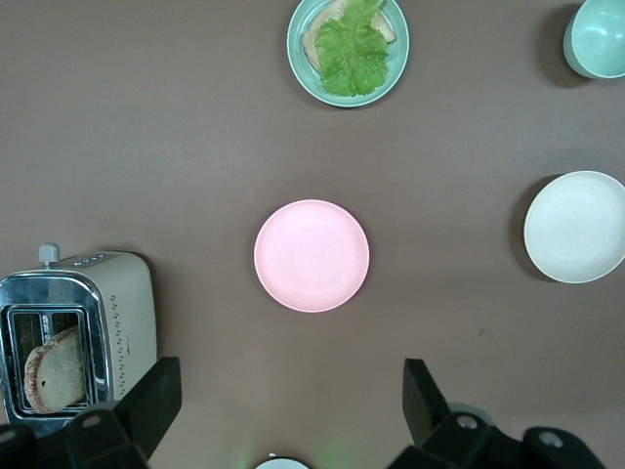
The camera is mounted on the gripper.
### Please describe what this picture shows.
The picture shows a grey-brown surface seen from above, holding a toaster with a slice of bread in it, several dishes, and bread topped with a lettuce leaf, with dark gripper fingers at the bottom edge.

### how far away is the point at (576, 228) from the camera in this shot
0.662 m

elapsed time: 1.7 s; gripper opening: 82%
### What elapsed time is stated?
The stated elapsed time is 1.7 s.

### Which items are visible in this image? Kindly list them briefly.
Toaster, bread, lettuce, plates, bowl, gripper fingers

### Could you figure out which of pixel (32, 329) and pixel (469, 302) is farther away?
Pixel (469, 302)

